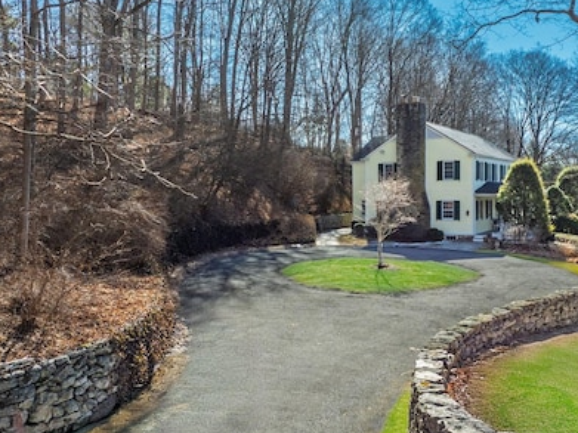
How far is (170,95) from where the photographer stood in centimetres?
2703

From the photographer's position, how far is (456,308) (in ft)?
39.9

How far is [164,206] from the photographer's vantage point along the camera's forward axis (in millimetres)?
18021

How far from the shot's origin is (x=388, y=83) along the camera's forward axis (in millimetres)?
39293

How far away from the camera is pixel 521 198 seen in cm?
2267

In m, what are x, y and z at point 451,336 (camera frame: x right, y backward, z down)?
(2.67, -7.80, 1.96)

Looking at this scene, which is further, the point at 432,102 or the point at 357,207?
the point at 432,102

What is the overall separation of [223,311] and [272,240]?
12.3 meters

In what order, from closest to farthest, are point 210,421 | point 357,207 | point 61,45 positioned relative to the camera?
point 210,421 → point 61,45 → point 357,207

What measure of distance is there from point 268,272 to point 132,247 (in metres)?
5.04

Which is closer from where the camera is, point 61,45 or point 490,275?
point 61,45

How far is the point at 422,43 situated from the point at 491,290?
29060 mm

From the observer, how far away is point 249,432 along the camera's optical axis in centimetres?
680

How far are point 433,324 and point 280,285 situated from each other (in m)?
5.60

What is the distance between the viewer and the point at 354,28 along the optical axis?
118 feet

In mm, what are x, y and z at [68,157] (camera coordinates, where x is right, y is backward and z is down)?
(-7080, -17208, -1944)

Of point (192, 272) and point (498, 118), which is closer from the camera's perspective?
point (192, 272)

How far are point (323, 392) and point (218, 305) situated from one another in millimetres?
5970

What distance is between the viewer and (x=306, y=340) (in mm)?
10359

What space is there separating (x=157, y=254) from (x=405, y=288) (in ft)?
25.0

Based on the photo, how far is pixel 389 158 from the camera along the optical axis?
2960 centimetres

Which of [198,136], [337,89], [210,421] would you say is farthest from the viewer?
[337,89]

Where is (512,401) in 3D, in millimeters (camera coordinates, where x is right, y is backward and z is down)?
(3004, -6309, 2486)
